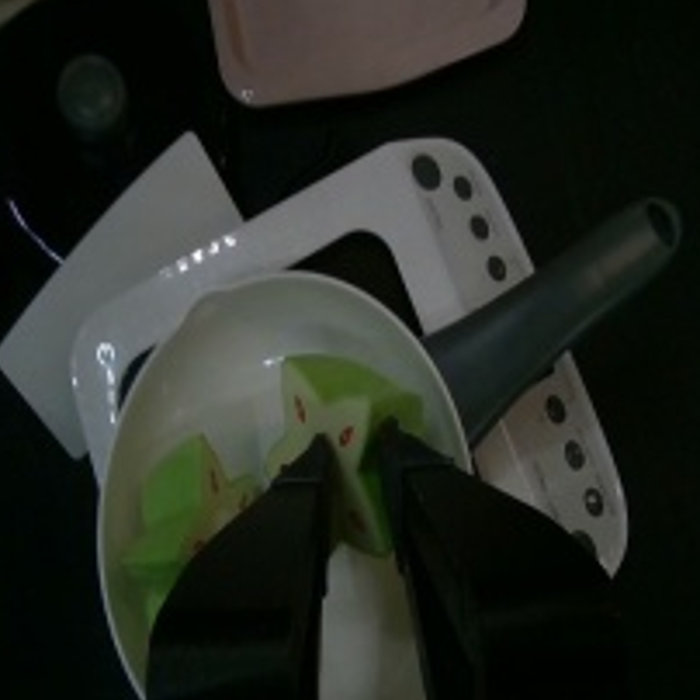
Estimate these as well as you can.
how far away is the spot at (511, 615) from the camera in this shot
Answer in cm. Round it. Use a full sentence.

The distance between the lens and the spot at (511, 615) is 7 centimeters.

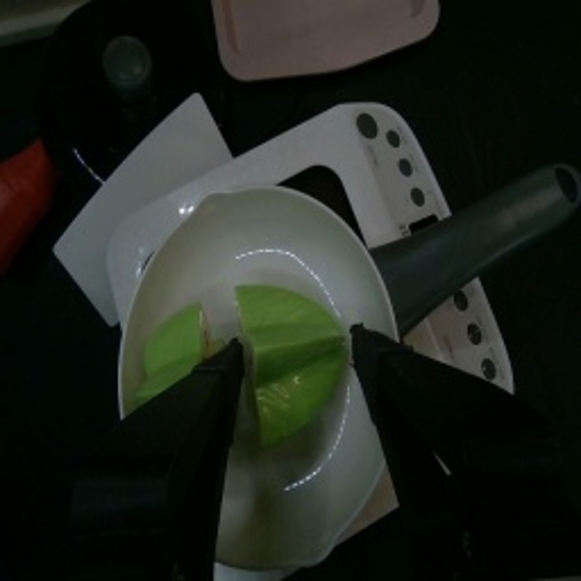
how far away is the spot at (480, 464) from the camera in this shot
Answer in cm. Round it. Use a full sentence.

The distance between the lens and the spot at (480, 464) is 7 centimeters.

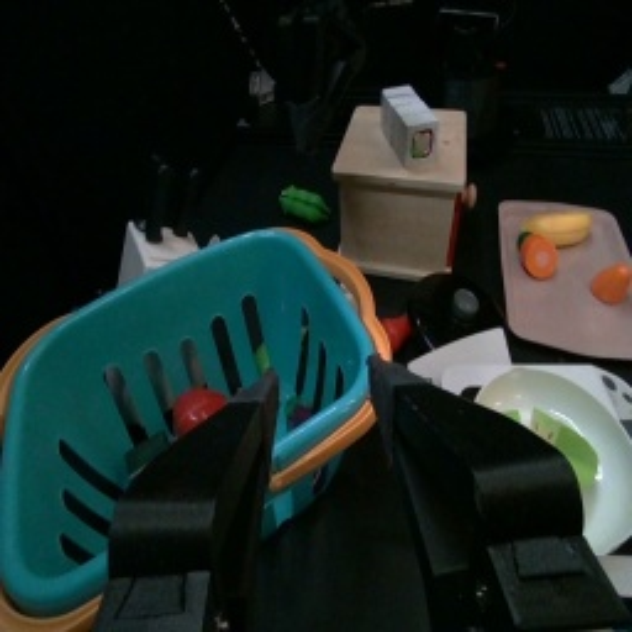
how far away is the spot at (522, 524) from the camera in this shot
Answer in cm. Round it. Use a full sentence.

The distance between the lens and the spot at (522, 524) is 7 centimeters.

